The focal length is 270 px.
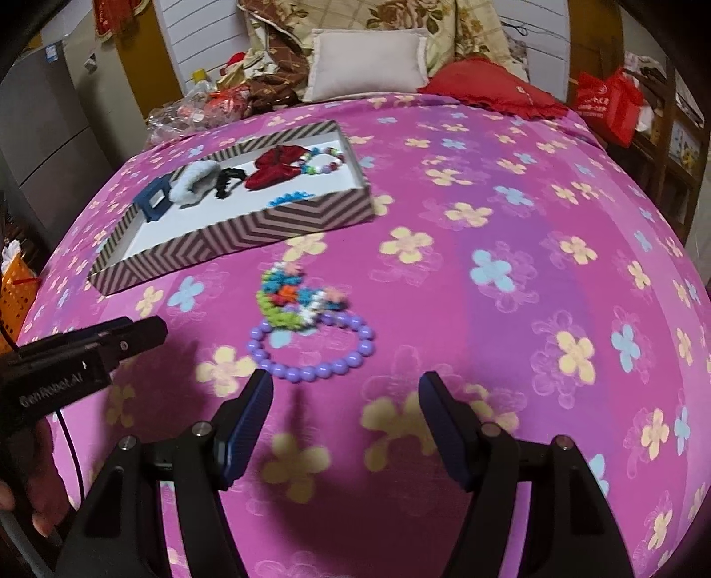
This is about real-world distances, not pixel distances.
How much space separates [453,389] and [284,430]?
9.6cm

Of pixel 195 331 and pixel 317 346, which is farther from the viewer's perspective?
pixel 195 331

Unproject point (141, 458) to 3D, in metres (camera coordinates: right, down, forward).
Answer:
(-0.063, 0.048, 0.057)

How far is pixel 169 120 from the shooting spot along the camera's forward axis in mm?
671

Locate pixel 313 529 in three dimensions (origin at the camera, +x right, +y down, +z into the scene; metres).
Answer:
(-0.015, 0.113, 0.101)

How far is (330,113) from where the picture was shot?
1.336ft

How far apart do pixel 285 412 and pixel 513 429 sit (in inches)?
5.02

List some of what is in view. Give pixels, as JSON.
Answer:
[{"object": "purple bead bracelet", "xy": [310, 349]}, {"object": "colourful flower-bead bracelet", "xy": [295, 298]}]

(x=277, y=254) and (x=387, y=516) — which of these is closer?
(x=387, y=516)

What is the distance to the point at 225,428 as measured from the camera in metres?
0.076

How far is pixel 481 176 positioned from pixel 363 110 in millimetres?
300

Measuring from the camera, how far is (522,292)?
163mm

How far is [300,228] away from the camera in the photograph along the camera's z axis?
0.722 feet

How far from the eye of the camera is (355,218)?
0.220 meters

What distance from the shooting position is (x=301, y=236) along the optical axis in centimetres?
22.8

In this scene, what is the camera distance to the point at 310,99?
2.304 ft

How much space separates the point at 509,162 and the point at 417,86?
58.3cm

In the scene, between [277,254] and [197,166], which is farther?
[197,166]
